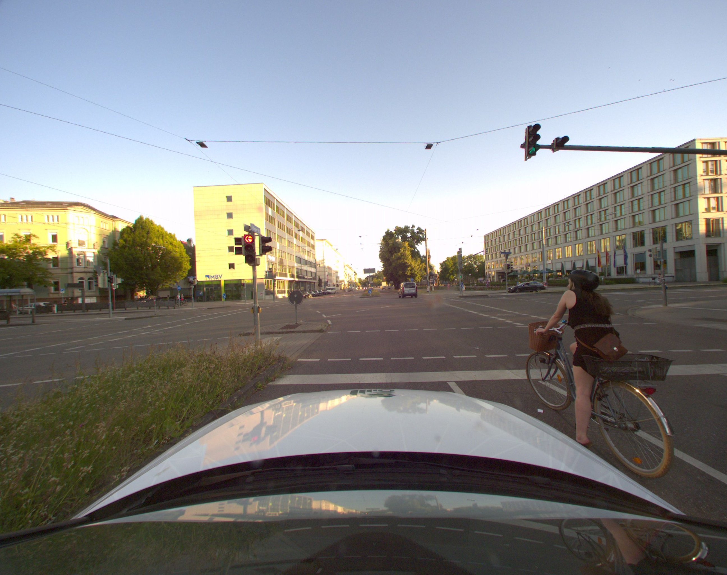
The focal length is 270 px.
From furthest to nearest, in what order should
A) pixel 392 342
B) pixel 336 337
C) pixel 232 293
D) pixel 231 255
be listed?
pixel 231 255, pixel 232 293, pixel 336 337, pixel 392 342

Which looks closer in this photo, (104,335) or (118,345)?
(118,345)

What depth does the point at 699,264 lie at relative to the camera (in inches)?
1732

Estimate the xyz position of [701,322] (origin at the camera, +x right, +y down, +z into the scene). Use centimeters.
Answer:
(1193, 130, 976)

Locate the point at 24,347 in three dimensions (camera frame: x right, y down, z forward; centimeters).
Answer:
(-1368, 239, 1080)

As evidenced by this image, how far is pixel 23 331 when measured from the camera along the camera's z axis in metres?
15.6

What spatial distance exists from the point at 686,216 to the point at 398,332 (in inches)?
2554

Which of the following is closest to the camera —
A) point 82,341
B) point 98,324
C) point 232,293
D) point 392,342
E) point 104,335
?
point 392,342

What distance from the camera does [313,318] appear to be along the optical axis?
14.7 metres

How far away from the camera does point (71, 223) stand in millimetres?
44267

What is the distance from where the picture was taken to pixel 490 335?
835cm

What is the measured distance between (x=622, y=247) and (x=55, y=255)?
4133 inches

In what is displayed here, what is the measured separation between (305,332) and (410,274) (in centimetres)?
5126

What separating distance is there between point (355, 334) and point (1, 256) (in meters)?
65.7

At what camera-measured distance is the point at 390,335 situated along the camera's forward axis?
8.82 metres

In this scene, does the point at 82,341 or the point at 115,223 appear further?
the point at 115,223

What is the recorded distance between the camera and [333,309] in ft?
63.2

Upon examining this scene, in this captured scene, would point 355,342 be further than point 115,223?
No

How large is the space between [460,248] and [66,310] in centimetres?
5149

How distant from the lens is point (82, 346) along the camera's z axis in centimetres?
1028

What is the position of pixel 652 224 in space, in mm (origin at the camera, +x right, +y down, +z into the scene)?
(53325, -11400, 51073)

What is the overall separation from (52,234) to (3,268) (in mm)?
8937

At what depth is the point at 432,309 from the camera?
56.7 feet
